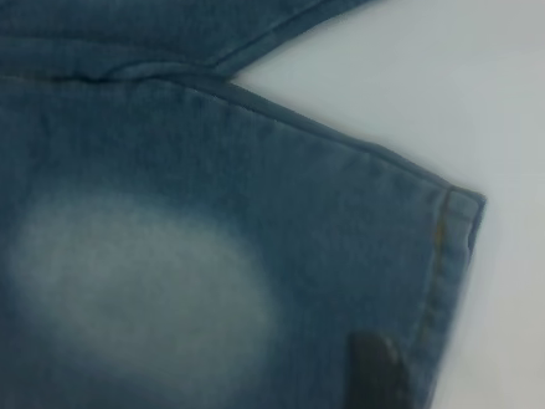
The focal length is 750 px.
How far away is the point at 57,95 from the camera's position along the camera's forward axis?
457 mm

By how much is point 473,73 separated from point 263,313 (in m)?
0.160

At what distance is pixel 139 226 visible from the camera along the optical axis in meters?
0.421

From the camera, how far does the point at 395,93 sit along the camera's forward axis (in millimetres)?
391

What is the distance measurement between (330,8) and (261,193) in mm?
108

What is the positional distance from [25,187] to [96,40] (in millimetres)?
99

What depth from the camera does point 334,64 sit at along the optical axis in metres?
0.405

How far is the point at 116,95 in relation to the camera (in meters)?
0.440

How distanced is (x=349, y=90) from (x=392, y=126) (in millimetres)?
32

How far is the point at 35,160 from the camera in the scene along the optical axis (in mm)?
454

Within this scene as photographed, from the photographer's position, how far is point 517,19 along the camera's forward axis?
375 millimetres

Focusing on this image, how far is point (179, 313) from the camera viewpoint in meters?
0.404

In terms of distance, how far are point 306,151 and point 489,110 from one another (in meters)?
0.093

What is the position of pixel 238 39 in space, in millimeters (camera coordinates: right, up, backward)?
(-19, 94, -426)

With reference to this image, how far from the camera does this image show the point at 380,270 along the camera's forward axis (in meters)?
0.372

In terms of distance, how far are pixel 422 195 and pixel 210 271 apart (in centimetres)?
11.7

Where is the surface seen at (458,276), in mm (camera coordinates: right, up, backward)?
(88, -34, -362)

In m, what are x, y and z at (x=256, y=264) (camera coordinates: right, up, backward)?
(-0.008, -0.031, -0.392)
